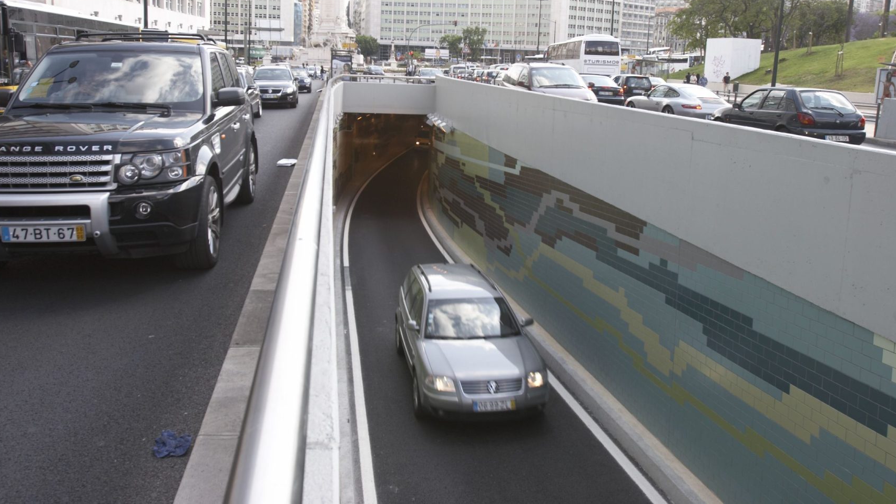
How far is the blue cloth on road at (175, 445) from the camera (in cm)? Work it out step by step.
Edge pixels: (154, 444), (191, 444)
True size ~ 17.6 cm
Apparent size = 191 - 154 = 37 px
Focal length ~ 700 px
Distance from the camera = focal length * true size / apparent size = 700 * 17.6 / 37 = 333.0 cm
